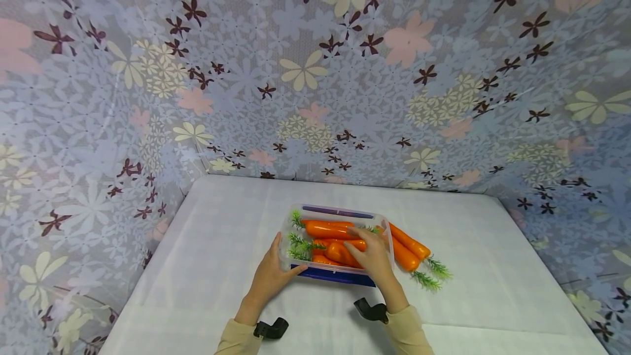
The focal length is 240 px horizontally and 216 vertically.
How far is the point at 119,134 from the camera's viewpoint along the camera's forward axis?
0.423 m

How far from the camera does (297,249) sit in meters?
0.556

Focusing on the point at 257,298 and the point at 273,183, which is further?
the point at 273,183

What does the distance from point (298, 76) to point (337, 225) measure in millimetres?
399

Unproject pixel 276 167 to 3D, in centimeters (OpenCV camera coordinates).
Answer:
(-10.1, -3.4, 75.4)

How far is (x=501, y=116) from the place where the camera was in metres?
0.561

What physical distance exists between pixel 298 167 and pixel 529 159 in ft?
2.071

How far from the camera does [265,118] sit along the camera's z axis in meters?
0.577

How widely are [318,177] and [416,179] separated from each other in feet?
1.014

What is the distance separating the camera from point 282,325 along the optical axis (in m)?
0.467

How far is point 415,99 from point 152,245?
73.9cm

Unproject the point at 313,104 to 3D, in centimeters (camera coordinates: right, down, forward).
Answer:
(1.1, -17.8, 52.7)

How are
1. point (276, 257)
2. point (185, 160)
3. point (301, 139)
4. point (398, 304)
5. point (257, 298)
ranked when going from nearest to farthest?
point (398, 304) < point (257, 298) < point (276, 257) < point (301, 139) < point (185, 160)

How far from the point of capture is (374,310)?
1.500 ft

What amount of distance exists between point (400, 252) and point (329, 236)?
7.53 inches

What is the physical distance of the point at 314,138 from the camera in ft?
2.031

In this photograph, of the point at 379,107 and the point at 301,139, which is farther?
the point at 301,139

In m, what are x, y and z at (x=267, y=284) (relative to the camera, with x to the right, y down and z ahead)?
(-0.083, 0.244, 0.486)

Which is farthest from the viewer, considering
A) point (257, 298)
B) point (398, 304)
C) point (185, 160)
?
point (185, 160)

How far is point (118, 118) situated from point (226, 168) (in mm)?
378

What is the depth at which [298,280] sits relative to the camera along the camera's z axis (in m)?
0.553

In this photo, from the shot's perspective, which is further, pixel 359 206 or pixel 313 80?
pixel 359 206

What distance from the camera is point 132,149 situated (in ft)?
1.497
